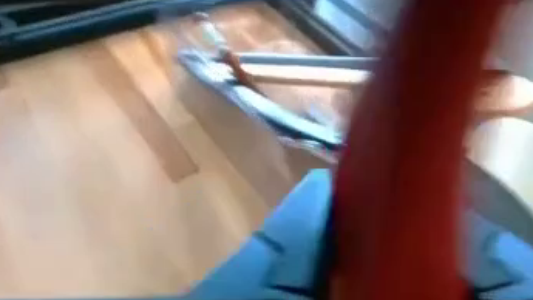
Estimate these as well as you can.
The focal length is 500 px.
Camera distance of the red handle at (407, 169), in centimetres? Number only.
6.4
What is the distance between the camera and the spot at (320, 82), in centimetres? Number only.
38.5
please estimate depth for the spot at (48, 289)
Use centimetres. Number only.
32.8
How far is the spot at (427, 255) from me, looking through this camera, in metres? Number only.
0.066
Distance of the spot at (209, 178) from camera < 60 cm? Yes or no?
Yes.
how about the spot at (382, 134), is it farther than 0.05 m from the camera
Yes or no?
Yes.
